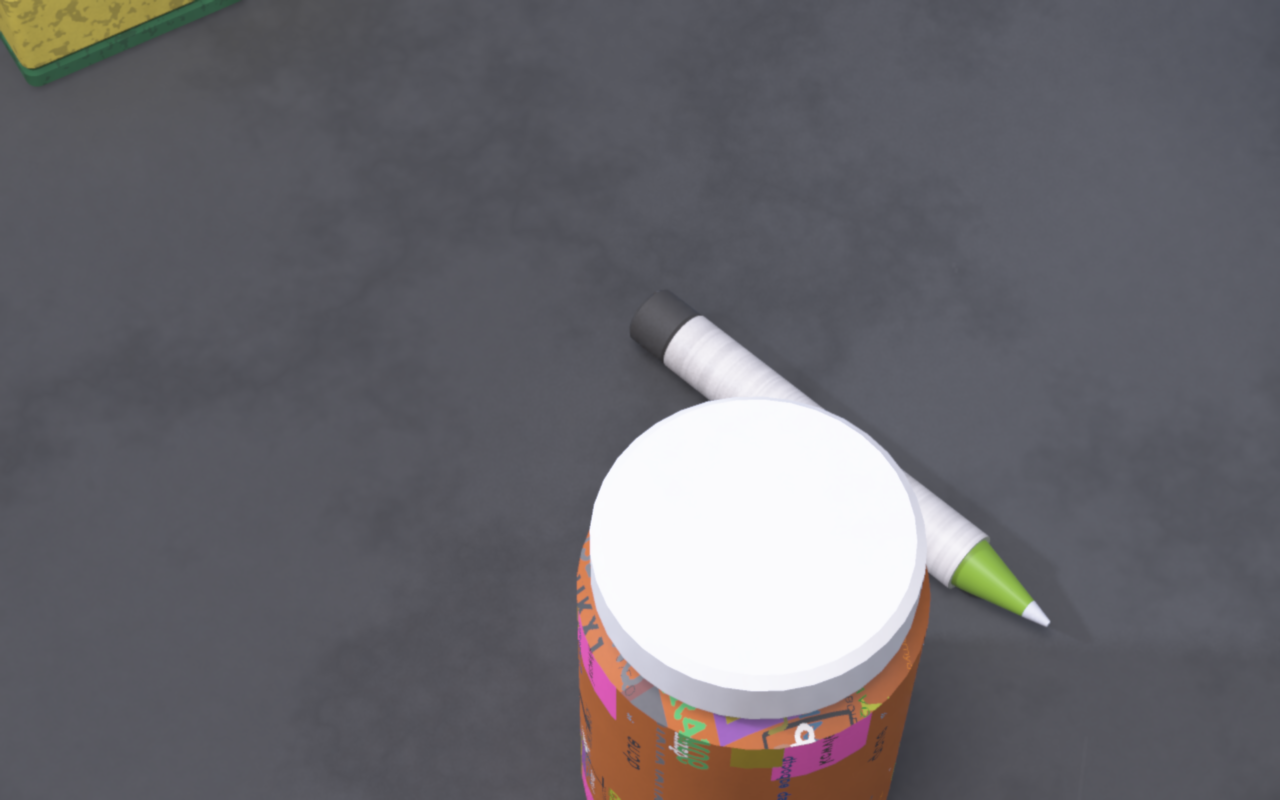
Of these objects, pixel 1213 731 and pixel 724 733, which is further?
pixel 1213 731

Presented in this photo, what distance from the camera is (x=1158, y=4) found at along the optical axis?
627 millimetres

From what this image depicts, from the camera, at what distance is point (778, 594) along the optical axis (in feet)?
1.380

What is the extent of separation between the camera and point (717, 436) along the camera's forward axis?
43.8cm

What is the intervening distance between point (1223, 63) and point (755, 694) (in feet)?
0.901

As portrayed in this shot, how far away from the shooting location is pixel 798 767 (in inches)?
17.15

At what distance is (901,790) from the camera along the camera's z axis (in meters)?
0.510

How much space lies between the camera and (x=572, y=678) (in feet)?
1.716

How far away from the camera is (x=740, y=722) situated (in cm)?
42.6

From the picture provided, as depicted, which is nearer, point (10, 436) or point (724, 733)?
point (724, 733)

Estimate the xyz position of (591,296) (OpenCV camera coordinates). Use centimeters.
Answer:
(-1.1, -2.4, 57.6)

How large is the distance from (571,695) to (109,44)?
0.211 m

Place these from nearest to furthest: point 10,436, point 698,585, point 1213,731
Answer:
point 698,585 < point 1213,731 < point 10,436

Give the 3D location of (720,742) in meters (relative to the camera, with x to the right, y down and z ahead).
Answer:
(0.014, 0.060, 0.427)

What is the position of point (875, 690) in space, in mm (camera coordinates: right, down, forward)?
(41, 51, 431)

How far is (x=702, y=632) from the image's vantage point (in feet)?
1.367

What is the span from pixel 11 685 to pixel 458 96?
0.185 m

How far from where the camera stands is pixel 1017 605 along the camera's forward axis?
1.717 feet

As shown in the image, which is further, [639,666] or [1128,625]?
[1128,625]

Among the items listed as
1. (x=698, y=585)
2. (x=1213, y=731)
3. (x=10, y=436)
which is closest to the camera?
(x=698, y=585)

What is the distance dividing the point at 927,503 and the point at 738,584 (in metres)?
0.119

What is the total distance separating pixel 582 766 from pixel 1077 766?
4.11 inches

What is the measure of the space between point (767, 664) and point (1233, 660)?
0.156 metres
